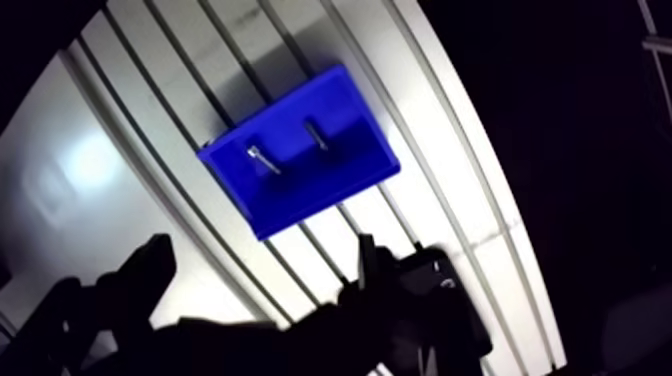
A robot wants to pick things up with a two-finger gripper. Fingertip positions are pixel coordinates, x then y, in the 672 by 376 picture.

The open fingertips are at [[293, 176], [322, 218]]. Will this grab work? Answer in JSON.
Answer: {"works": true}

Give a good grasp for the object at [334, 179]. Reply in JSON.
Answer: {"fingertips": [[302, 140], [329, 127]]}

